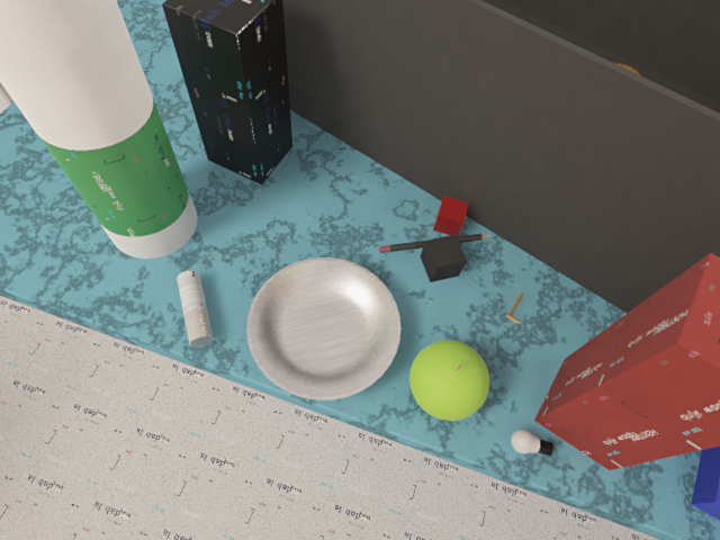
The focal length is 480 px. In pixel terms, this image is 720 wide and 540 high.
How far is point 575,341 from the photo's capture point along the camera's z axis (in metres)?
0.471

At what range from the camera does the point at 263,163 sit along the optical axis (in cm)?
51.6

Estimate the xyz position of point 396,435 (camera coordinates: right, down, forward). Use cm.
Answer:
(3.2, 14.5, 41.8)

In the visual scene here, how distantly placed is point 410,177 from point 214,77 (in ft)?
0.764

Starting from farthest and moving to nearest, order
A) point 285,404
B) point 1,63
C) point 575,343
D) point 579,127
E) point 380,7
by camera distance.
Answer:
point 285,404 > point 575,343 > point 380,7 > point 579,127 > point 1,63

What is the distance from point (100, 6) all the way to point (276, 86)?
0.627 feet

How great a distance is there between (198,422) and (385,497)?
1.491 feet

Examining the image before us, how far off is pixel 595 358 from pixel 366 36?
34.4 centimetres

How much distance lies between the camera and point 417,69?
0.433 meters

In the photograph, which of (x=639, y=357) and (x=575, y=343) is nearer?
(x=639, y=357)

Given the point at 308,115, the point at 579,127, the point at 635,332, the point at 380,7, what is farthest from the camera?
the point at 308,115

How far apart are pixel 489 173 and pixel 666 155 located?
0.504 ft

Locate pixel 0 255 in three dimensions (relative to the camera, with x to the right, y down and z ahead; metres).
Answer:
(-0.354, -0.014, 0.470)

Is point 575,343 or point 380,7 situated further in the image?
point 575,343

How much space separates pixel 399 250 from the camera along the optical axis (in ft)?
1.649

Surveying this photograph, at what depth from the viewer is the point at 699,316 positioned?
26.5 centimetres

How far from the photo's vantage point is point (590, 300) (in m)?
0.494

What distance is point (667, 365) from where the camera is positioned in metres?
0.274

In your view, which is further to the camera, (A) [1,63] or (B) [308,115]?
(B) [308,115]

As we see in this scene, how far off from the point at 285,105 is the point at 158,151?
0.526 ft

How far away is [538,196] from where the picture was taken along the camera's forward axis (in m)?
0.453

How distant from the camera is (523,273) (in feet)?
1.655

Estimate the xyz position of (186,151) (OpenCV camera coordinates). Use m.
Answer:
(-0.201, -0.137, 0.552)
